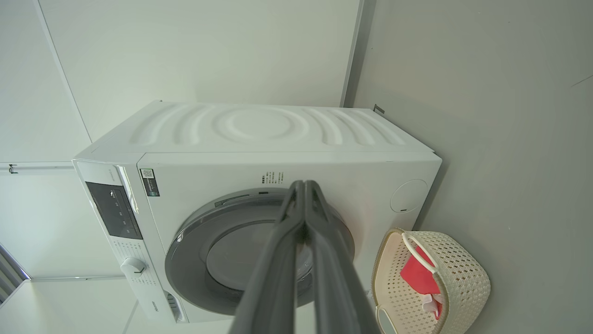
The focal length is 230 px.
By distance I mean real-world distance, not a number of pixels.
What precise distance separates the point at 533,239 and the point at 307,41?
815 mm

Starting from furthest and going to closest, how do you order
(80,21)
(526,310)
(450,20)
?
(80,21), (450,20), (526,310)

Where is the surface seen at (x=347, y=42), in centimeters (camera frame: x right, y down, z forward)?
(19.5, -52.3, 81.7)

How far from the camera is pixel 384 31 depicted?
0.745 meters

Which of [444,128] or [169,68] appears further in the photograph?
[169,68]

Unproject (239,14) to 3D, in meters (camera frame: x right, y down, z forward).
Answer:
(-0.175, -0.553, 0.720)

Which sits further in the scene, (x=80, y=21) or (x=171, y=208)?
(x=80, y=21)

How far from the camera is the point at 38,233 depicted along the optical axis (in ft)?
3.508

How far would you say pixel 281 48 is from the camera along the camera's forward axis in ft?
2.594

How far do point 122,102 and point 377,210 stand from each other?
0.954m

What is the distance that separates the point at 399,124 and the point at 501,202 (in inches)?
14.38

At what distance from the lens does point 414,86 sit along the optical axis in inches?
23.45

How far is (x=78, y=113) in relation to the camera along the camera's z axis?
82.7 centimetres

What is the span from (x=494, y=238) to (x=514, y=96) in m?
0.235

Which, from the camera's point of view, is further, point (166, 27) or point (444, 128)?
point (166, 27)

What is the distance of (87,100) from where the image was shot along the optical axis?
80.7cm

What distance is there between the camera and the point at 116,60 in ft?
2.473

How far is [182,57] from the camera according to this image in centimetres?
76.9

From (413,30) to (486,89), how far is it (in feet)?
1.030

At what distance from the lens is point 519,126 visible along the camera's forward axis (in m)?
0.339

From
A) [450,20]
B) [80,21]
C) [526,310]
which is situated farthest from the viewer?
[80,21]

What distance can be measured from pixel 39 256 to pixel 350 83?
1793 millimetres

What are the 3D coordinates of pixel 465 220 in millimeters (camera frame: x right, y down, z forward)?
(337, 67, 434)
